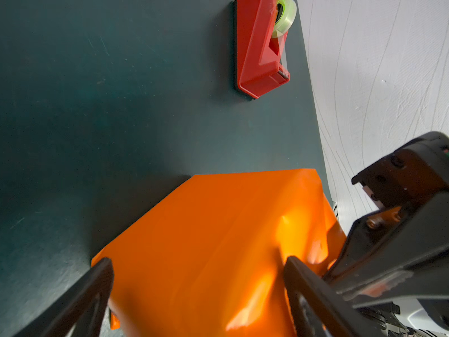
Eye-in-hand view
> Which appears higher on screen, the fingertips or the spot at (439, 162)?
the spot at (439, 162)
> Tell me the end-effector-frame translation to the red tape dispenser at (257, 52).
right: 88 mm / up: 100 mm / forward: 253 mm
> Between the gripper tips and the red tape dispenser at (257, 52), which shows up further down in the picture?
the gripper tips
